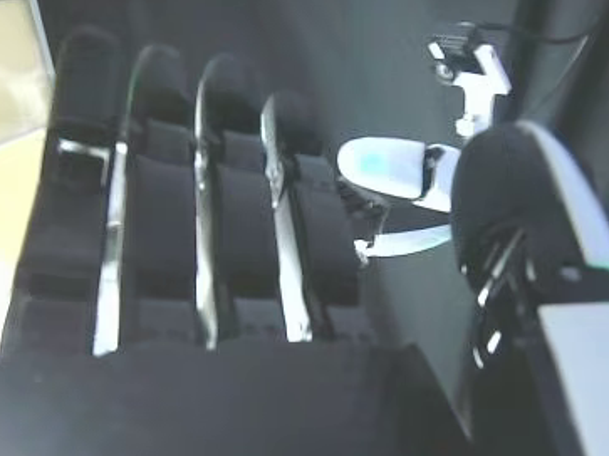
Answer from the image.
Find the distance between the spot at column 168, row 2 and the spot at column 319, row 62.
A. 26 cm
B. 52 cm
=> A
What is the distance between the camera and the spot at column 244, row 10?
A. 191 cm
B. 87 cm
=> B
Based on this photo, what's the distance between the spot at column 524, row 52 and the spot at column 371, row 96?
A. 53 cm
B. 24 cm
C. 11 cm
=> B
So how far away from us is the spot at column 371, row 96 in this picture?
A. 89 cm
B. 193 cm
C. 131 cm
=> A
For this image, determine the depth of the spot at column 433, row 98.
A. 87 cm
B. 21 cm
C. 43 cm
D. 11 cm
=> A
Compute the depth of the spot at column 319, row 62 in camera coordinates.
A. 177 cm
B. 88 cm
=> B
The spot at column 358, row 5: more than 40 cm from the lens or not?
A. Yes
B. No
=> A
